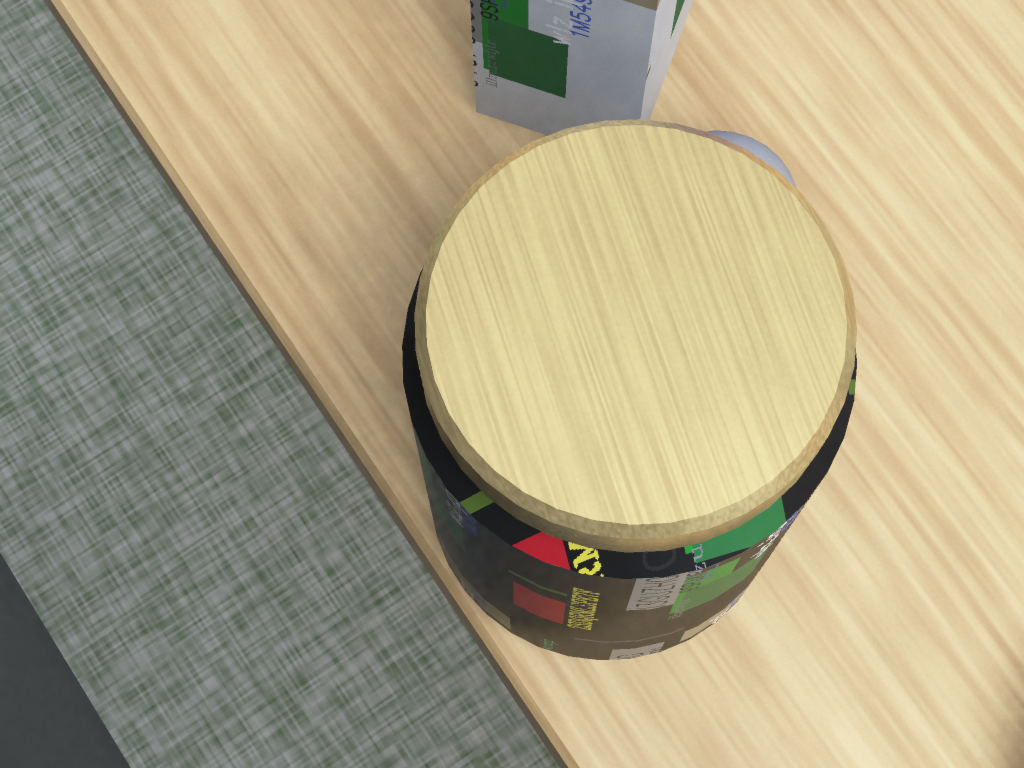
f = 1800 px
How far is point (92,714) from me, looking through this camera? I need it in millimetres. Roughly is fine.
Roughly 1158 mm.
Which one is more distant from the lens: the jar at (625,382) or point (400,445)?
Point (400,445).
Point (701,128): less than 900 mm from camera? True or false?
True.
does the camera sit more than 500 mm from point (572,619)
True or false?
False.
